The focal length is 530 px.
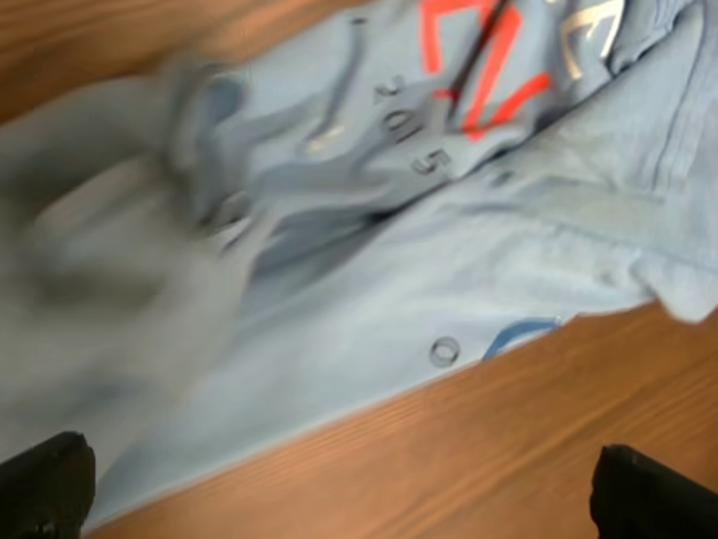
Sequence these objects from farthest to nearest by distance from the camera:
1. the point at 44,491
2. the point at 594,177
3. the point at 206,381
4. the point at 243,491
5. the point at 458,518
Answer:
the point at 458,518 → the point at 243,491 → the point at 206,381 → the point at 594,177 → the point at 44,491

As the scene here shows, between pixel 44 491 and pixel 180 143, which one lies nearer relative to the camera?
pixel 44 491

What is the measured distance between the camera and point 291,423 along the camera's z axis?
0.882 feet

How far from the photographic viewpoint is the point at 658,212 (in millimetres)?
233

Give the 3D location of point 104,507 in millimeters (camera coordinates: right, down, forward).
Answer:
(-125, 117, 251)

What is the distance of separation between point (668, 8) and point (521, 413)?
0.219 metres

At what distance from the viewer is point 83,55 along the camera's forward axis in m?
0.192

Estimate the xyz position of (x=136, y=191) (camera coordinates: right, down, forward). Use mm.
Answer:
(-91, -32, 212)

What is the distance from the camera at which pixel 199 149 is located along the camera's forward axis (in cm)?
21.5

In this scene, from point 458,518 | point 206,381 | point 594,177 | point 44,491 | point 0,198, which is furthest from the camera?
point 458,518

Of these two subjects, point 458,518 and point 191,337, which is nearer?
point 191,337

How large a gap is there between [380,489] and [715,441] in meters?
0.262

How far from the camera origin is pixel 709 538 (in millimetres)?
67

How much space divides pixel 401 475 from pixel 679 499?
247mm

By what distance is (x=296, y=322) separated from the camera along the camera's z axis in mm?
252

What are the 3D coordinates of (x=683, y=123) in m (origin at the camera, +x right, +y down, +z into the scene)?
(0.136, -0.061, 0.223)

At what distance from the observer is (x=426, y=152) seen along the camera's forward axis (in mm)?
218

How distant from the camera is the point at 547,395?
0.319 metres

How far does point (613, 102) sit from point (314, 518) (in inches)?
10.12

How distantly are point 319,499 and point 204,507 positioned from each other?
2.46 inches

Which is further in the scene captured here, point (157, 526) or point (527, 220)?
point (157, 526)

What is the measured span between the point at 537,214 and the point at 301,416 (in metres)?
0.152

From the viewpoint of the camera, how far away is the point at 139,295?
0.722 ft
